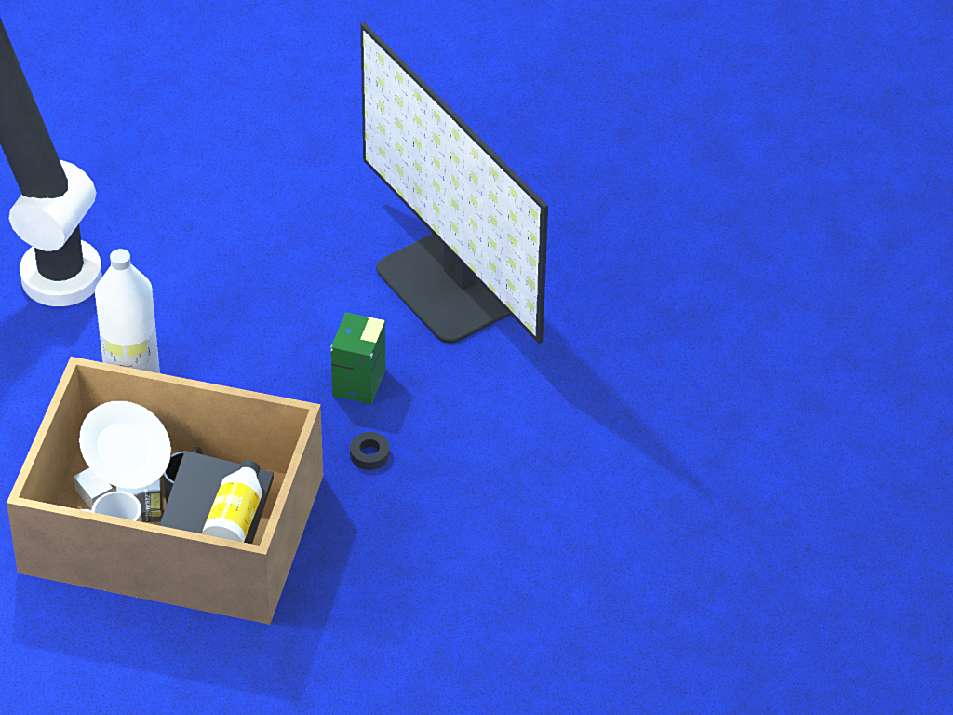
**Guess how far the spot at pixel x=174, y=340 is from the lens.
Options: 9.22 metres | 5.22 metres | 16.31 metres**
5.22 metres

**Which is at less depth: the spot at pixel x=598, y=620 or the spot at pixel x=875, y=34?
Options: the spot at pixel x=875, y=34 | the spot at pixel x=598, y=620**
the spot at pixel x=598, y=620

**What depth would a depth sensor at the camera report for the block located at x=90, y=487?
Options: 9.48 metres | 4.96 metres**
4.96 metres

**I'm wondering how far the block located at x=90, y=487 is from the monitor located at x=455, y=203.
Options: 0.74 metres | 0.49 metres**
0.74 metres

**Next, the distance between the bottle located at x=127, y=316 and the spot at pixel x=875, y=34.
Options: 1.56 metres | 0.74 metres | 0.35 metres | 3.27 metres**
1.56 metres

